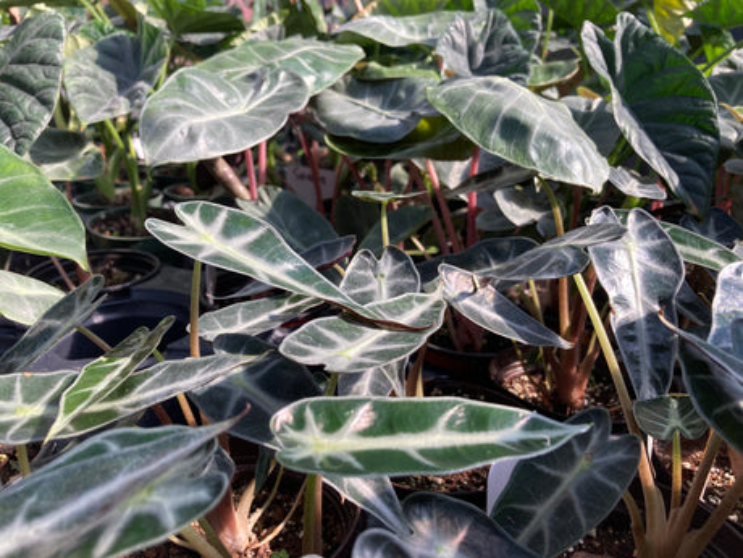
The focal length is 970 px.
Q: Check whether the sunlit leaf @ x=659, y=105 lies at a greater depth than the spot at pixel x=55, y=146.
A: no
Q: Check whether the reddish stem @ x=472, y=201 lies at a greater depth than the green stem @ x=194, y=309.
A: yes
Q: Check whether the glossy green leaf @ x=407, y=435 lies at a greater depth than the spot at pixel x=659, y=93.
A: no
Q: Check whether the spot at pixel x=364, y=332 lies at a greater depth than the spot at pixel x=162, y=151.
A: no
